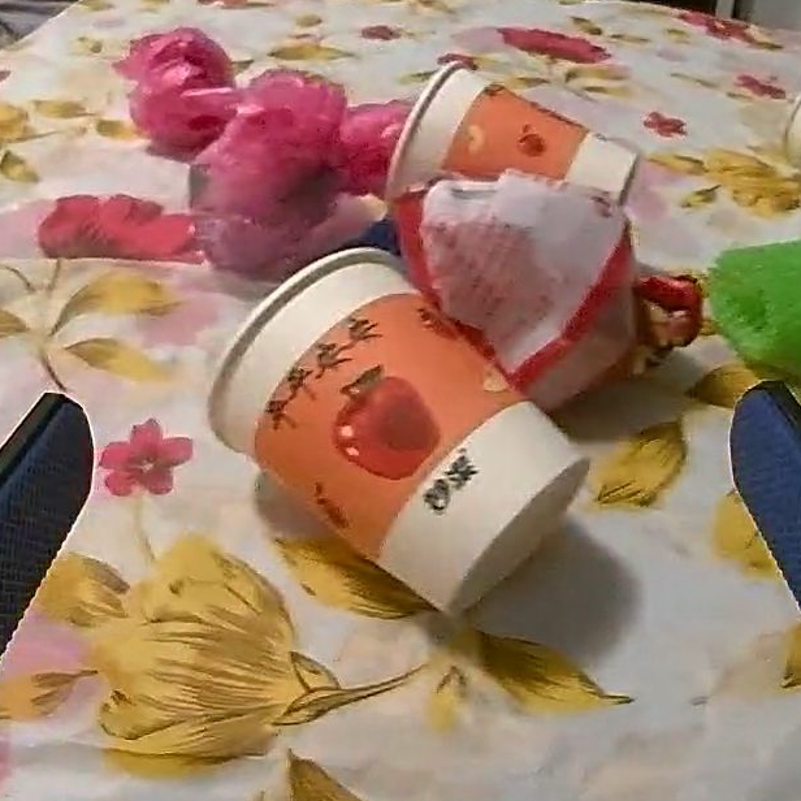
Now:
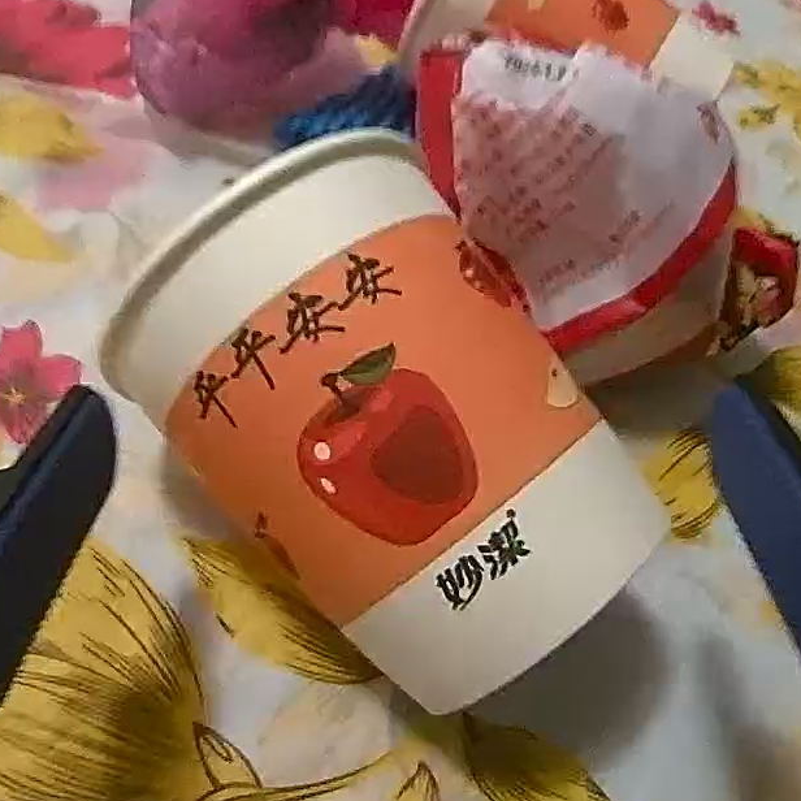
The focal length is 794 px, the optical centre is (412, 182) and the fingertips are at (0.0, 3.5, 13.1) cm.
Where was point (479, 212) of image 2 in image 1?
[453, 299]
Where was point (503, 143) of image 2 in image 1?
[459, 249]
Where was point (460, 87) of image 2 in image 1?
[423, 216]
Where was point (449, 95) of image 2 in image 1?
[417, 223]
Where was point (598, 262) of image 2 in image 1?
[538, 317]
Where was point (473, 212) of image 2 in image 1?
[449, 300]
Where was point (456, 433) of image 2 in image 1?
[423, 410]
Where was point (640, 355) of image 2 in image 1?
[582, 378]
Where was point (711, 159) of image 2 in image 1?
[604, 231]
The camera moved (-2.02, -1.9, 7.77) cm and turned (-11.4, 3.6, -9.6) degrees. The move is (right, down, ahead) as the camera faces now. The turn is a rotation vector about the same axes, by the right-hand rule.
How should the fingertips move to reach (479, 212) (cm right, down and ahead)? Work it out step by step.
Match in image 1: (453, 299)
Lens distortion: small
Corrected for the turn = (453, 299) rotated by (11.4, -3.6, 9.6) degrees = (396, 142)
Disparity in x = 396 - 479 = -83 px
Pixels from centre = 396 - 412 = -16 px
Depth = (focal length * move right - pixels from centre * move ahead) / disparity = (794 * (-2.02) - (-16) * 7.77) / (-83) = (-1603.88 - (-124.32)) / (-83) = -1479.56 / (-83) = 17.8 cm
Right of the camera = (x - centre x) * depth / focal length = (479 - 412) * 17.8 / 794 = 1.5 cm
Down from the camera = (y - centre y) * depth / focal length = (212 - 182) * 17.8 / 794 = 0.7 cm
Offset = (right, down, depth) - fingertips = (1.5, 0.7, 17.8) - (0.0, 3.5, 13.1) = (1.5, -2.8, 4.7) cm
Would the fingertips close on that exact spot? no
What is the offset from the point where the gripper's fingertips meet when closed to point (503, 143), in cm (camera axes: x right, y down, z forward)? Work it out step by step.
Match in image 1: (459, 249)
Lens distortion: small
Corrected for the turn = (459, 249) rotated by (11.4, -3.6, 9.6) degrees = (411, 94)
Disparity in x = 411 - 503 = -92 px
Pixels from centre = 411 - 412 = -1 px
Depth = (focal length * move right - pixels from centre * move ahead) / disparity = (794 * (-2.02) - (-1) * 7.77) / (-92) = (-1603.88 - (-7.77)) / (-92) = -1596.11 / (-92) = 17.3 cm
Right of the camera = (x - centre x) * depth / focal length = (503 - 412) * 17.3 / 794 = 2.0 cm
Down from the camera = (y - centre y) * depth / focal length = (143 - 182) * 17.3 / 794 = -0.8 cm
Offset = (right, down, depth) - fingertips = (2.0, -0.8, 17.3) - (0.0, 3.5, 13.1) = (2.0, -4.3, 4.2) cm
Would the fingertips close on that exact spot? no
